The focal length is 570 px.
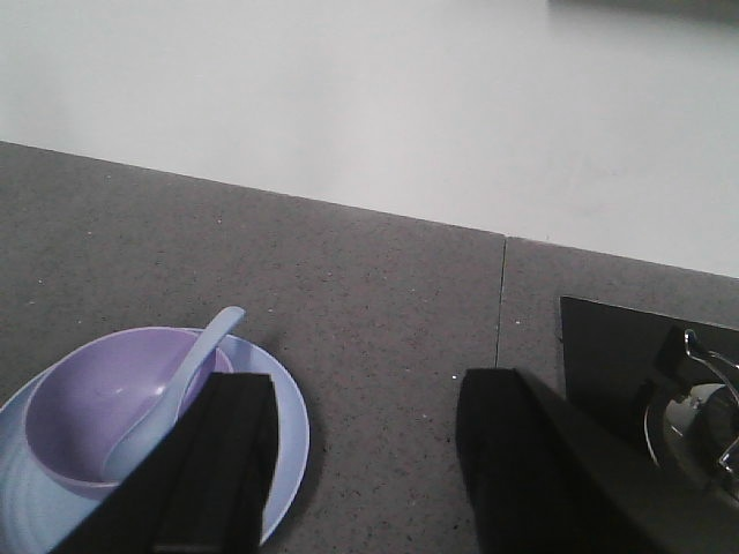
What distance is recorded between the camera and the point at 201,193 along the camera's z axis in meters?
0.719

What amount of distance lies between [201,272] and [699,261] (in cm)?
54.7

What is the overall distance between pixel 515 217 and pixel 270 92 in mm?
319

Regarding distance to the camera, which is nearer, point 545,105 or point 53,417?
point 53,417

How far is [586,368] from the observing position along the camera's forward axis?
51.2 centimetres

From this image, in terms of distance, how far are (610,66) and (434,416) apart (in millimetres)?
375

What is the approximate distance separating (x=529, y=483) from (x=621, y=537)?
0.059 feet

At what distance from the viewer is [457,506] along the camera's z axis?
402 millimetres

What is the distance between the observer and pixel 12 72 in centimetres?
72.5

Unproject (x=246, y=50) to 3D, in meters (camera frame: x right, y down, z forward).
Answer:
(-0.137, -0.233, 0.637)

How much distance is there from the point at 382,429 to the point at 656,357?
0.250 meters

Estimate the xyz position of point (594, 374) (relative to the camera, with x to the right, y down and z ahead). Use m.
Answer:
(0.197, 0.101, 0.506)

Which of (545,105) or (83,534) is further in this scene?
(545,105)

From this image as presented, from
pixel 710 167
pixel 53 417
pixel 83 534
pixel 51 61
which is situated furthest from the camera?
pixel 51 61

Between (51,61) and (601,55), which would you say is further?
(51,61)

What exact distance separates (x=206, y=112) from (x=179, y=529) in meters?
0.681

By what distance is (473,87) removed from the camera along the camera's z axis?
0.600 metres

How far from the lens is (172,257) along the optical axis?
0.609 m

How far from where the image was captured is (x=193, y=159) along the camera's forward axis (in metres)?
0.736

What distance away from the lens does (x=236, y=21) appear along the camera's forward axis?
0.622 m

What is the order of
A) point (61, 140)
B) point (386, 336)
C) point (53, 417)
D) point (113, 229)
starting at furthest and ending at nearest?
point (61, 140) → point (113, 229) → point (386, 336) → point (53, 417)

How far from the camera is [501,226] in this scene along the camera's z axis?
684mm

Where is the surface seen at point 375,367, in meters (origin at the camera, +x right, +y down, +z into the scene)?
(0.005, 0.095, 0.501)
